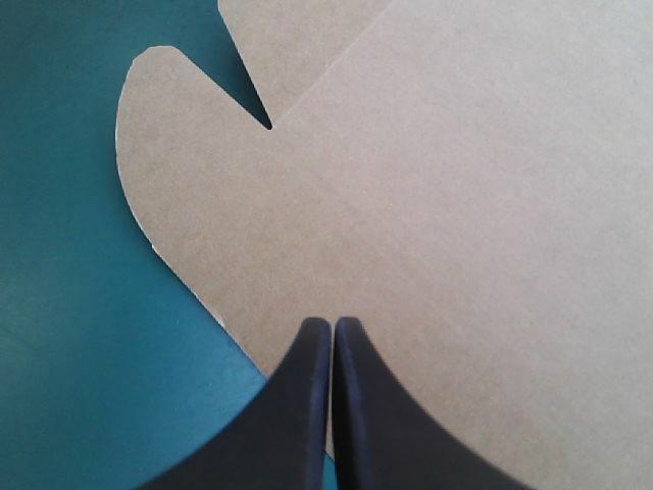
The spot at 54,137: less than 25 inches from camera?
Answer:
Yes
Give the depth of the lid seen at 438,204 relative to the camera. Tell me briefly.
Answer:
12.3 inches, roughly.
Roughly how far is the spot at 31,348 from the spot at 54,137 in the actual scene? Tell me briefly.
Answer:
Approximately 5.2 inches.
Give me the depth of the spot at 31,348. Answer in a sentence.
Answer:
It's 11.1 inches away.
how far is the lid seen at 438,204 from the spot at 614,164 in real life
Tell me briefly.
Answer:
Close to 4.6 inches.
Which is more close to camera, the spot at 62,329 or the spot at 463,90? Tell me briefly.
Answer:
Looks like the spot at 62,329.
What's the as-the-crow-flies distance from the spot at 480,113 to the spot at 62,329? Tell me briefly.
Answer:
About 11.2 inches, straight-line.
